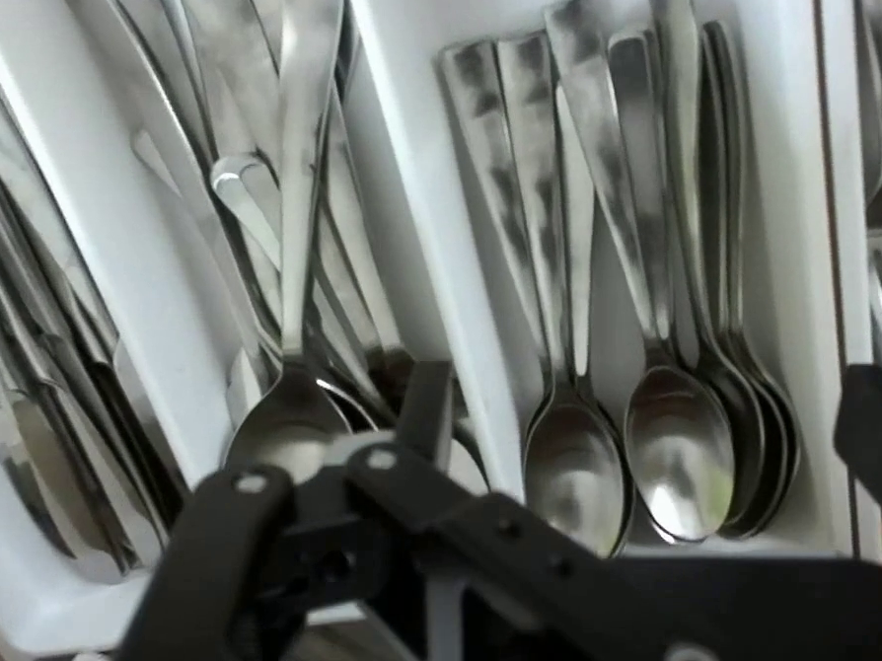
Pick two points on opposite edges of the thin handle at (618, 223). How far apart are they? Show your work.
Real span ≈ 12.1 cm
Edge pixels: (568, 1), (646, 346)
Span in the image = √((646 - 568)² + (346 - 1)²) = 354 px
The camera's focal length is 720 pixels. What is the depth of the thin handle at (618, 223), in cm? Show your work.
Depth = focal length · real span / span in the image = 720 · 12.1 / 354 = 24.6 cm
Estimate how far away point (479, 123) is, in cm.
25.0
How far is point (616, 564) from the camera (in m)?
0.086
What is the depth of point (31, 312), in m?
0.296
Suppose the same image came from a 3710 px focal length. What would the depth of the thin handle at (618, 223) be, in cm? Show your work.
Depth = focal length · real span / span in the image = 3710 · 12.1 / 354 = 126.8 cm
